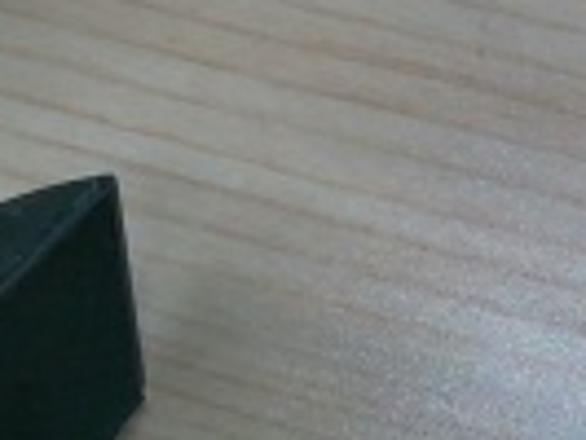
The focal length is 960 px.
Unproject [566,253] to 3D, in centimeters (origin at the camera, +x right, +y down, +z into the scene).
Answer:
(3.4, 0.4, 11.5)

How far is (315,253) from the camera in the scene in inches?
4.82

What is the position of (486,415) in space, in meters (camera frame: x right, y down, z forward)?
(0.022, 0.022, 0.109)

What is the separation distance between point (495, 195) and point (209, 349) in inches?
1.55

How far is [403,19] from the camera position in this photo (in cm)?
13.4

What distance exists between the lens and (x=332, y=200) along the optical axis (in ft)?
0.410

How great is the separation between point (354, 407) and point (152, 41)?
0.060 metres

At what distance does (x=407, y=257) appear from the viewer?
120mm

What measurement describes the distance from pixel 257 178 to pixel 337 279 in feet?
0.060

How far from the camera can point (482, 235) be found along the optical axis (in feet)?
0.388

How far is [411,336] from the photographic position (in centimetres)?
11.5

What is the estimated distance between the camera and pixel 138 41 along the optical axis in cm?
14.1

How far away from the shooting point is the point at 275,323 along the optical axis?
4.72 inches

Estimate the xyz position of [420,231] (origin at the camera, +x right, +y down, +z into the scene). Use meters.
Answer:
(0.016, 0.001, 0.121)

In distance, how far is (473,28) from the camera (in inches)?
5.14
